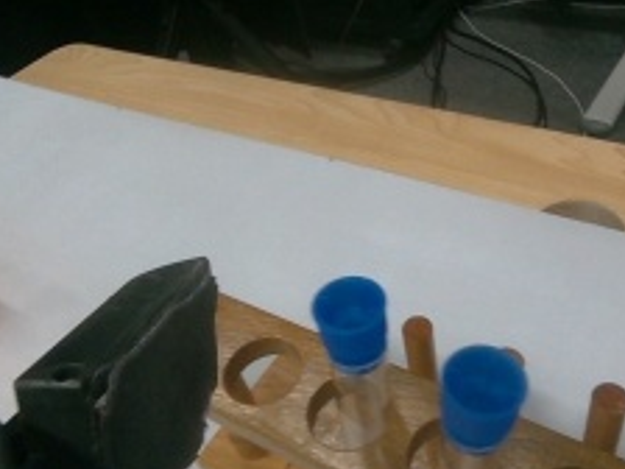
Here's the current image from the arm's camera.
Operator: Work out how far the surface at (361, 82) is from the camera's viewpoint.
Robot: 166.0 centimeters
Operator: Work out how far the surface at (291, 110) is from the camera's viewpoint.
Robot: 47.9 centimeters
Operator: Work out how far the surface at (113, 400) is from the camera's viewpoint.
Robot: 6.6 centimeters
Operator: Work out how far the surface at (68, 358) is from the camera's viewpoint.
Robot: 6.8 centimeters
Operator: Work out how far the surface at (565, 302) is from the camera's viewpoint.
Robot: 26.6 centimeters
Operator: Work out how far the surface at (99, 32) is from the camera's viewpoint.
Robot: 149.6 centimeters
